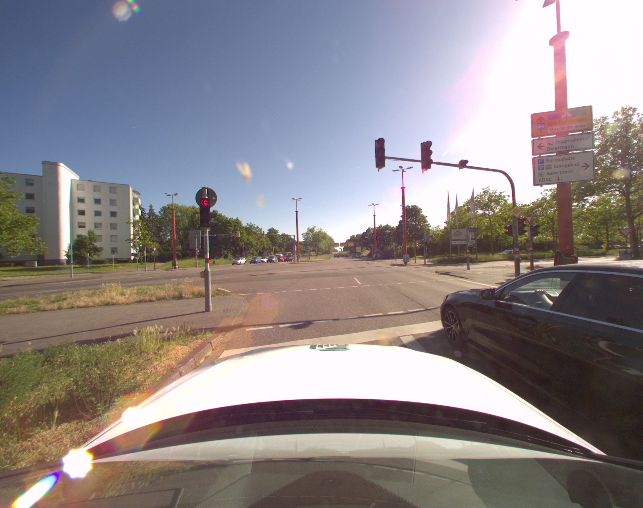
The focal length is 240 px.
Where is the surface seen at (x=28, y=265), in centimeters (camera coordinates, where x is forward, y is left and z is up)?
(4250, 5262, -228)

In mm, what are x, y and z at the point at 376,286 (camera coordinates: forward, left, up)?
(11183, -2372, -1575)

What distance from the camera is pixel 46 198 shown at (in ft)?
155

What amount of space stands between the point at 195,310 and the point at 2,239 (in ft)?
152

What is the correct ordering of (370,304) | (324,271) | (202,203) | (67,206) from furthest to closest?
(67,206)
(324,271)
(370,304)
(202,203)

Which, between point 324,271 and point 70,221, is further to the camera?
point 70,221

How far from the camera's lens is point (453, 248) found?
6661cm

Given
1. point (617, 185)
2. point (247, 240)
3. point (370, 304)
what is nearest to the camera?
point (370, 304)

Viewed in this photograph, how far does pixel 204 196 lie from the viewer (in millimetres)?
6892

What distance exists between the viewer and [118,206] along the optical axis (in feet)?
184

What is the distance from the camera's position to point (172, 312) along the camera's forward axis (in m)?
6.84

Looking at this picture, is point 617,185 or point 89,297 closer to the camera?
point 89,297

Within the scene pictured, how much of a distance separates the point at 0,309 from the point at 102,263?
56.3 metres

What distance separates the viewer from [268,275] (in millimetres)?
18608

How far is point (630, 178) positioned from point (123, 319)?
35.0m

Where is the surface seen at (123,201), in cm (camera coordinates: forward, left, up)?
(5653, 4749, 1179)

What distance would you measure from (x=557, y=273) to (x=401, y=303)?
516 cm

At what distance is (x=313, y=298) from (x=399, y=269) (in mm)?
14814

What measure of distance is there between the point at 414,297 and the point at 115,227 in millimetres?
70477

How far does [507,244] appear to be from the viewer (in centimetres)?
7076

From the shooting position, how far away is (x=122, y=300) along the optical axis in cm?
869

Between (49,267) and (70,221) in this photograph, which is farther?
(70,221)

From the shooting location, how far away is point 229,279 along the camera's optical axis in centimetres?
1585
